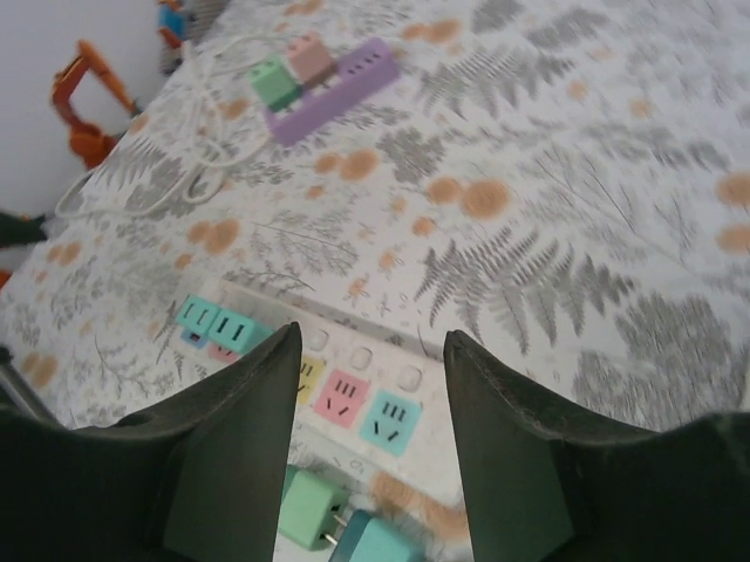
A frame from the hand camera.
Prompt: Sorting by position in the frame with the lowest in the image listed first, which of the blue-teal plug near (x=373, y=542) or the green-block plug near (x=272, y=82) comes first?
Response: the blue-teal plug

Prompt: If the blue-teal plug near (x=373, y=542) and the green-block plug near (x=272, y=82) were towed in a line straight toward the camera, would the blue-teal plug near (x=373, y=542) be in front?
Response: yes

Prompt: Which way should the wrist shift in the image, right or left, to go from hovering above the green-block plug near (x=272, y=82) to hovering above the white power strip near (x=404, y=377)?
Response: right

